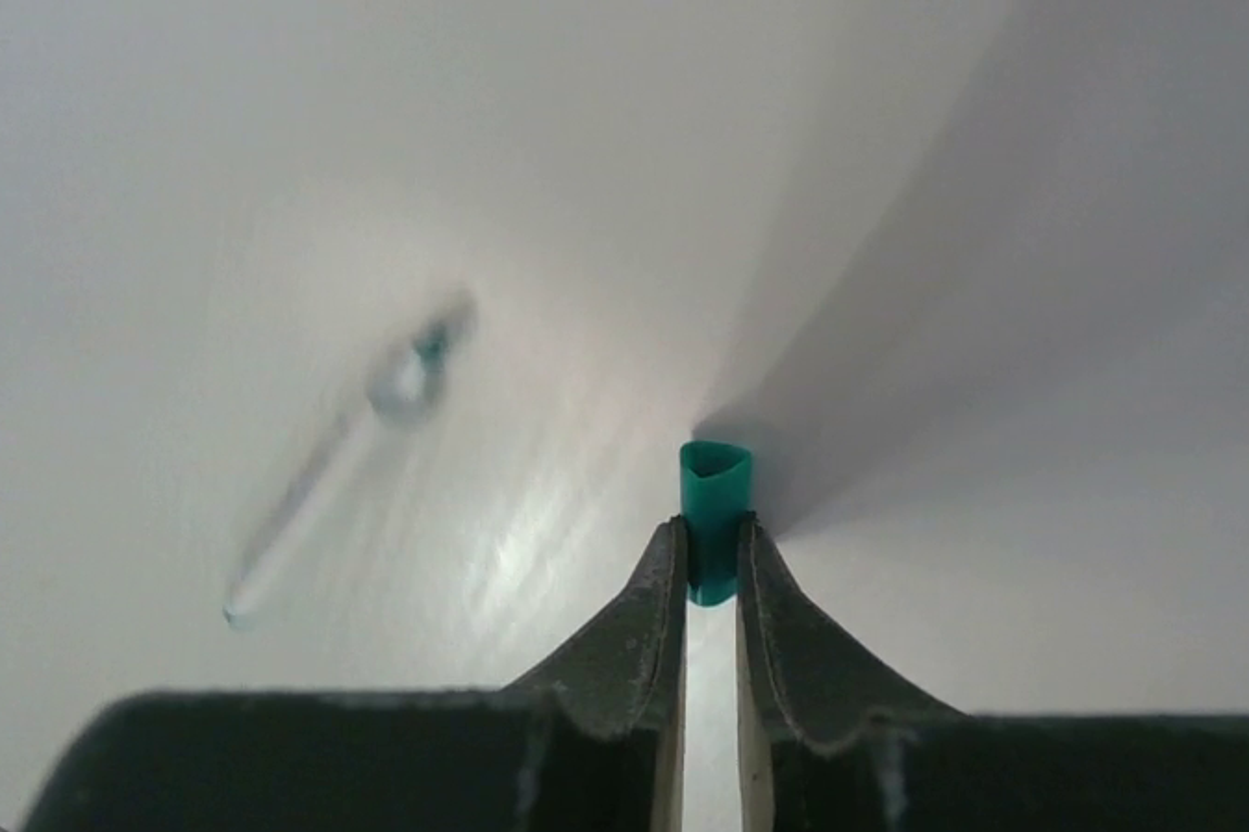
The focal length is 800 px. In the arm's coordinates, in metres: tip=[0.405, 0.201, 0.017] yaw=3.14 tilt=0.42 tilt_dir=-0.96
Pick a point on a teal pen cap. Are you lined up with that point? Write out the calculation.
Teal pen cap: at (714, 491)
Where the gripper would land: (721, 519)
Gap right in the picture ~ 0.002 m
Gap up in the picture ~ 0.013 m
Picture right, in the arm's axes = (cos(yaw), sin(yaw)) = (cos(3.14), sin(3.14)) = (-1.000, 0.002)
Picture up, in the arm's axes = (-sin(yaw), cos(yaw)) = (-0.002, -1.000)
Move = gap right * picture right + gap up * picture up = 0.002 * (-1.000, 0.002) + 0.013 * (-0.002, -1.000) = (-0.002, -0.013) m
New position = tip + move = (0.405, 0.201) + (-0.002, -0.013) = (0.403, 0.188) m
Distance to move = sqrt((-0.002)**2 + (-0.013)**2) = 0.013 m
Lined up (within 0.02 m)? 0.013 < 0.02, so yes
